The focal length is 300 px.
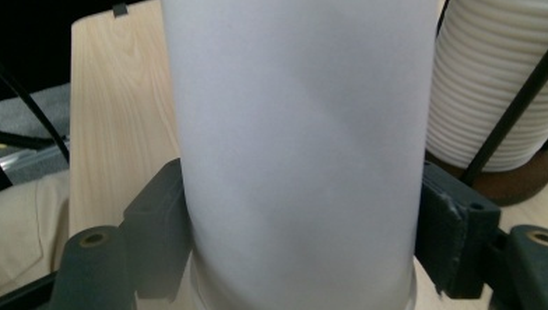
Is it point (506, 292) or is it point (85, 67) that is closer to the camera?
point (506, 292)

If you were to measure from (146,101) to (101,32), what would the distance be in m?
0.191

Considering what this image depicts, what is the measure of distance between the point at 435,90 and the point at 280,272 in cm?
16.5

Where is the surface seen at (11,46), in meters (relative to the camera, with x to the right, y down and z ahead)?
(-1.036, -0.429, 1.172)

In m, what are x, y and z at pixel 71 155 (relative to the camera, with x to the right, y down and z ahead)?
(-0.170, 0.001, 0.250)

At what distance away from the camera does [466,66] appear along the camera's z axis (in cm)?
15.6

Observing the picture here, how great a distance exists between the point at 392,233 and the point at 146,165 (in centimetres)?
21.3

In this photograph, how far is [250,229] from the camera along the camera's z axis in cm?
5.9

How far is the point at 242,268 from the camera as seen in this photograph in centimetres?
6.3

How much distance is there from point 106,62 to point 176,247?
1.157ft

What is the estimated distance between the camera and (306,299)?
0.208ft

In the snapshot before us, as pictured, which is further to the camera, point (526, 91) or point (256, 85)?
point (526, 91)

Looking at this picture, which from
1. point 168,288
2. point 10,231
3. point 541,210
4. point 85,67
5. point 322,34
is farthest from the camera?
point 85,67

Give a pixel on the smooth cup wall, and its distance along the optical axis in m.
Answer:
(294, 141), 0.052 m

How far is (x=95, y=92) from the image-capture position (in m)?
0.309

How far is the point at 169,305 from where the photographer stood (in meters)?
0.164

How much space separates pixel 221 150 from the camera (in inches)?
2.20

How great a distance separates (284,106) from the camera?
49mm
